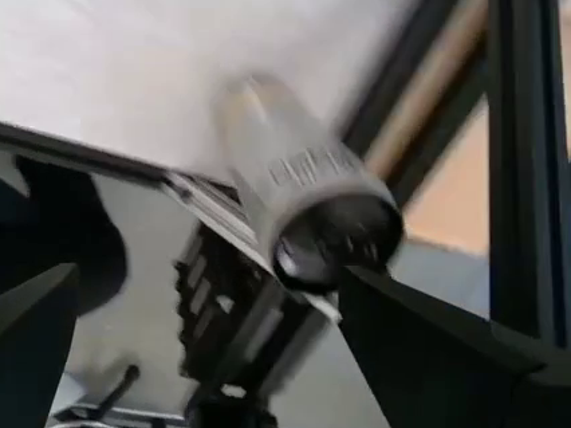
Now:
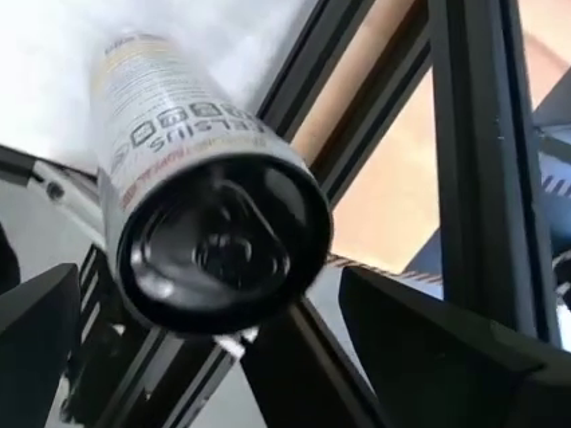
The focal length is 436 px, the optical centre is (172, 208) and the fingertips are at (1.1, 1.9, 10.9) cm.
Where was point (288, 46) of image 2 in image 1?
[369, 78]
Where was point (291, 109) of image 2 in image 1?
[371, 132]
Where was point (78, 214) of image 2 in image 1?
[204, 211]
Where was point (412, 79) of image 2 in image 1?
[470, 112]
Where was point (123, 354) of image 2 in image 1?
[231, 323]
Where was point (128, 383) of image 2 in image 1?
[236, 346]
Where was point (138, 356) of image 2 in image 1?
[246, 324]
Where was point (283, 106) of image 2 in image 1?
[365, 130]
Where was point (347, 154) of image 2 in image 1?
[414, 171]
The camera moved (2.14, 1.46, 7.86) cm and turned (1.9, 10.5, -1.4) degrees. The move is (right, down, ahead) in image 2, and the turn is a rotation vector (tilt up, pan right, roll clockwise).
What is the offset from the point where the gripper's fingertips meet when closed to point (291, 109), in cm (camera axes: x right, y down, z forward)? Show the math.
In image 1: (371, 132)
Lens distortion: small
Corrected for the turn = (371, 132) rotated by (-1.9, -10.5, 1.4) degrees = (282, 155)
Disparity in y = 155 - 109 = 46 px
Pixels from centre = 155 - 208 = -53 px
Depth = (focal length * move down - pixels from centre * move ahead) / disparity = (436 * 1.46 - (-53) * 7.86) / 46 = (636.56 - (-416.58)) / 46 = 1053.14 / 46 = 22.9 cm
Right of the camera = (x - centre x) * depth / focal length = (291 - 172) * 22.9 / 436 = 6.3 cm
Down from the camera = (y - centre y) * depth / focal length = (109 - 208) * 22.9 / 436 = -5.2 cm
Offset = (right, down, depth) - fingertips = (6.3, -5.2, 22.9) - (1.1, 1.9, 10.9) = (5.2, -7.1, 12.0) cm
Between the fingers? no
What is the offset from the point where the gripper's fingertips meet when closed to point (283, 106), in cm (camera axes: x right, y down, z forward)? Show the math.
In image 1: (365, 130)
Lens distortion: small
Corrected for the turn = (365, 130) rotated by (-1.9, -10.5, 1.4) degrees = (277, 153)
Disparity in y = 153 - 106 = 47 px
Pixels from centre = 153 - 208 = -55 px
Depth = (focal length * move down - pixels from centre * move ahead) / disparity = (436 * 1.46 - (-55) * 7.86) / 47 = (636.56 - (-432.3)) / 47 = 1068.86 / 47 = 22.7 cm
Right of the camera = (x - centre x) * depth / focal length = (283 - 172) * 22.7 / 436 = 5.8 cm
Down from the camera = (y - centre y) * depth / focal length = (106 - 208) * 22.7 / 436 = -5.3 cm
Offset = (right, down, depth) - fingertips = (5.8, -5.3, 22.7) - (1.1, 1.9, 10.9) = (4.7, -7.2, 11.8) cm
Between the fingers? no
